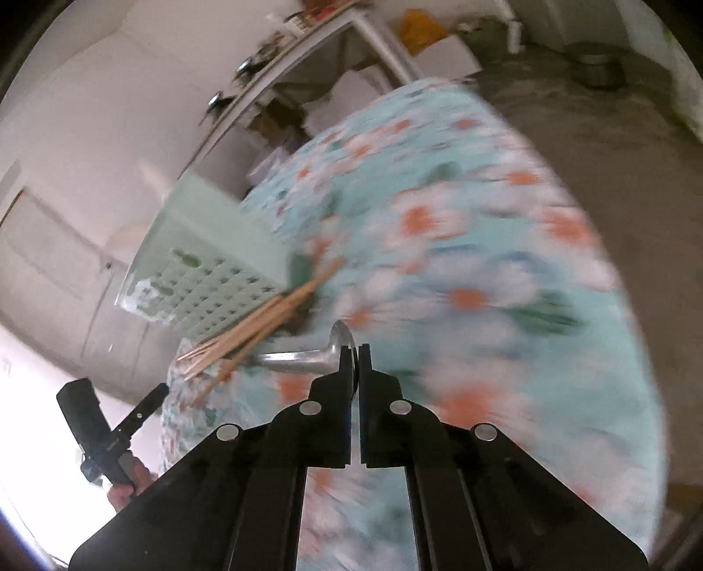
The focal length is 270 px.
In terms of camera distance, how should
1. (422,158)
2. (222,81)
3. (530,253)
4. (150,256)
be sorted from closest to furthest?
(530,253), (150,256), (422,158), (222,81)

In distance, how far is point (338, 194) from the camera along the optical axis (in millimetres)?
252

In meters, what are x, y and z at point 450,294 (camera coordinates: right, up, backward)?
(0.047, -0.003, -0.135)

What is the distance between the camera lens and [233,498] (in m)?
0.042

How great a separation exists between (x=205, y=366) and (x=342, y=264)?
211 millimetres

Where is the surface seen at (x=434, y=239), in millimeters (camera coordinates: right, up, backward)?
(45, 29, -155)

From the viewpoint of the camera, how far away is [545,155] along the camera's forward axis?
26.81 inches

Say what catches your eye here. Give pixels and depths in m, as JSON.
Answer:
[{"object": "metal spoon", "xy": [303, 357], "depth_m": 0.181}, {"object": "basket", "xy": [206, 280], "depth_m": 0.196}, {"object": "flowered cloth", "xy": [461, 246], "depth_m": 0.141}]

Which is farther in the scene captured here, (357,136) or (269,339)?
(357,136)

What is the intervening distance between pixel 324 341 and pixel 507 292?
0.398ft

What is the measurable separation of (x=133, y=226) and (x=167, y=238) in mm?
1891

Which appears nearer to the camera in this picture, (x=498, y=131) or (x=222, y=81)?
(x=498, y=131)

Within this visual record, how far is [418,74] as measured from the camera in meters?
1.174

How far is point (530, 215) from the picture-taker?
0.410ft

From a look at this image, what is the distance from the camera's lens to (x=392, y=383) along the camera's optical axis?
88 millimetres

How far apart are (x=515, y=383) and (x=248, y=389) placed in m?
0.199

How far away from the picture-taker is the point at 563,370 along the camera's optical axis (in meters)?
0.083

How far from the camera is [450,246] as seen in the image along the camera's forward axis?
5.76 inches
